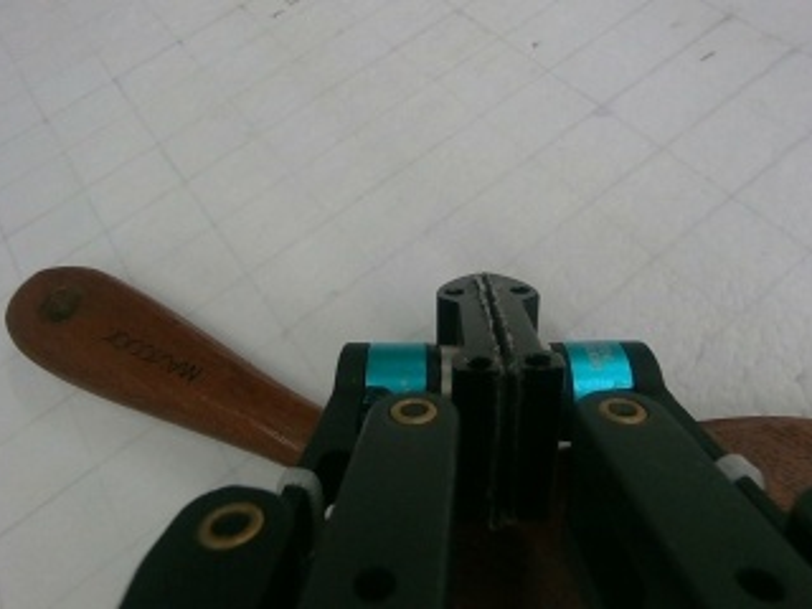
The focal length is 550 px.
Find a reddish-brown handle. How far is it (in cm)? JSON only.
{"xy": [92, 328], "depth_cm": 11.3}
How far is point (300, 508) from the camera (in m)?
0.06
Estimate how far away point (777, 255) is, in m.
0.11
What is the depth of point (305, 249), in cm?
13.1
